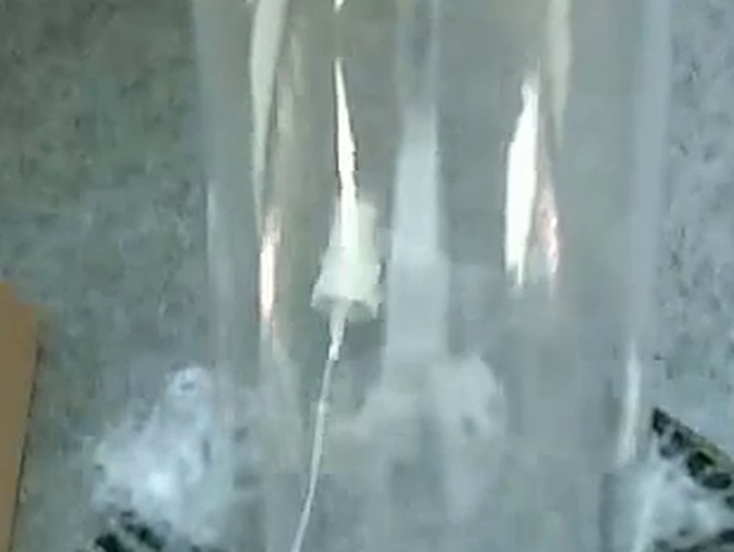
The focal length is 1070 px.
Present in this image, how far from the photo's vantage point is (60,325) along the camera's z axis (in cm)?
36.2

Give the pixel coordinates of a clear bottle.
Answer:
(420, 140)

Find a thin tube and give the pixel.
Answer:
(318,432)

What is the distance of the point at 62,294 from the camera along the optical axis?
1.199 feet

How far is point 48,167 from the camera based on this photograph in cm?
38.0

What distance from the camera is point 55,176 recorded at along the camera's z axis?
14.91 inches

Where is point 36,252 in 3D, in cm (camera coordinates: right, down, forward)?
(-11.5, -0.8, 37.1)

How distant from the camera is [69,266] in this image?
0.368m

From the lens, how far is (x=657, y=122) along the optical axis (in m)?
0.361

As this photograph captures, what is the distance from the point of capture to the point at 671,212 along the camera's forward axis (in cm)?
35.2

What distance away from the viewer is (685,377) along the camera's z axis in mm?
337

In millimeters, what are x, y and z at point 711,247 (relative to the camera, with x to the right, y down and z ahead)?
(111, -9, 348)
